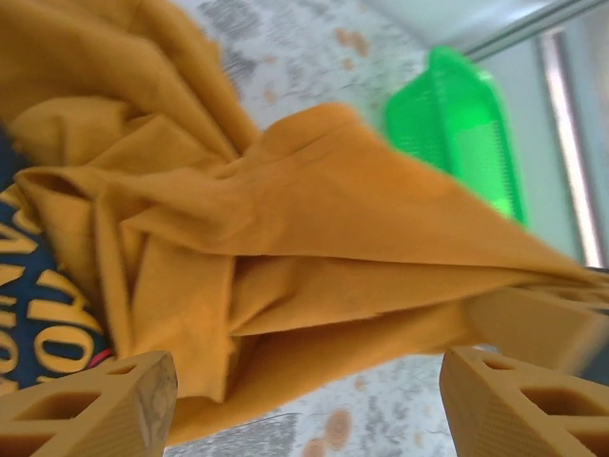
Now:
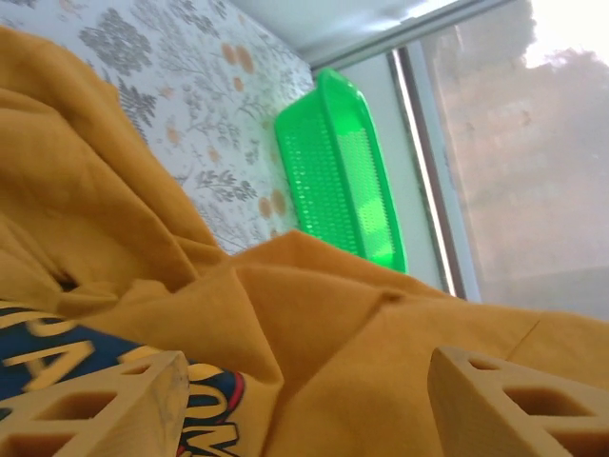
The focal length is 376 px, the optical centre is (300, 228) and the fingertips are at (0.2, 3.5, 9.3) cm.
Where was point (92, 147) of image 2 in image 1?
[181, 73]
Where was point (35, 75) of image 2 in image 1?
[146, 17]
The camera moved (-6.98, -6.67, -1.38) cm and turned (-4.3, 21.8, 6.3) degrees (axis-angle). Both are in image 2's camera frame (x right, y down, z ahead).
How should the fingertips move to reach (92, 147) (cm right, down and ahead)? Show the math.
Match in image 1: (181, 73)
Lens distortion: small
Corrected for the turn = (181, 73) rotated by (4.3, -21.8, -6.3) degrees = (-44, 22)
Shift in x = -44 − 92 = -136 px
Pixels from centre = -44 − 300 = -344 px
Depth = (focal length × move right − pixels from centre × move ahead) / shift = (376 × (-6.98) − (-344) × (-1.38)) / (-136) = (-2624.48 − 474.72) / (-136) = -3099.2 / (-136) = 22.8 cm
Right of the camera = (x − centre x) × depth / focal length = (92 − 300) × 22.8 / 376 = -12.6 cm
Down from the camera = (y − centre y) × depth / focal length = (147 − 228) × 22.8 / 376 = -4.9 cm
From the fingertips = (right, down, depth) − fingertips = (-12.6, -4.9, 22.8) − (0.2, 3.5, 9.3) = (-12.8, -8.4, 13.5) cm
Would closing now pinch that exact spot? no
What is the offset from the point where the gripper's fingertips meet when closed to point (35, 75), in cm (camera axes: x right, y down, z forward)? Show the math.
Match in image 1: (146, 17)
Lens distortion: small
Corrected for the turn = (146, 17) rotated by (4.3, -21.8, -6.3) degrees = (-118, -63)
Shift in x = -118 − 35 = -153 px
Pixels from centre = -118 − 300 = -418 px
Depth = (focal length × move right − pixels from centre × move ahead) / shift = (376 × (-6.98) − (-418) × (-1.38)) / (-153) = (-2624.48 − 576.84) / (-153) = -3201.32 / (-153) = 20.9 cm
Right of the camera ≈ -14.9 cm
Down from the camera ≈ -8.6 cm
From the fingertips = (right, down, depth) − fingertips = (-14.9, -8.6, 20.9) − (0.2, 3.5, 9.3) = (-15.1, -12.1, 11.6) cm
Would closing now pinch that exact spot? no
